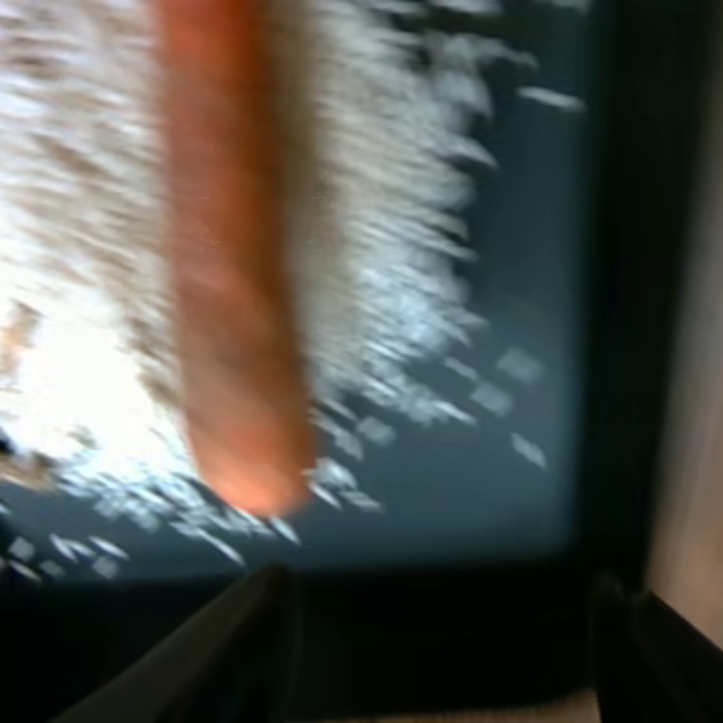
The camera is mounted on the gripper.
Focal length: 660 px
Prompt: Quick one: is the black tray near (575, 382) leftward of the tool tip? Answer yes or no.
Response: no

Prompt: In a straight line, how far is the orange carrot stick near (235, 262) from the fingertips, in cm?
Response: Around 6.5 centimetres, I'd say.

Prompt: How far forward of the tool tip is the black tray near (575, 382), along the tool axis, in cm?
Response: 6.6 centimetres along the approach axis.

